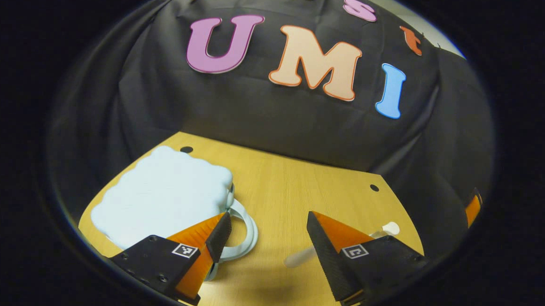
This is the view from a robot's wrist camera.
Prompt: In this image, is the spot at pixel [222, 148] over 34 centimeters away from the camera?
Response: yes

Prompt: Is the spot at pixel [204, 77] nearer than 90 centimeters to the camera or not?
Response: yes

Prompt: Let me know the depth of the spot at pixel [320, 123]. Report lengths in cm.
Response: It's about 55.8 centimeters away.

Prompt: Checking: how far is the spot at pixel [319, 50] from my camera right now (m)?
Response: Roughly 0.401 meters from the viewpoint.

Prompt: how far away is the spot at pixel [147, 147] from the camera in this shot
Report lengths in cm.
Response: The camera is 66.2 centimeters from the spot at pixel [147, 147].

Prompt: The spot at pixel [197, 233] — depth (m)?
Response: Maybe 0.092 meters.

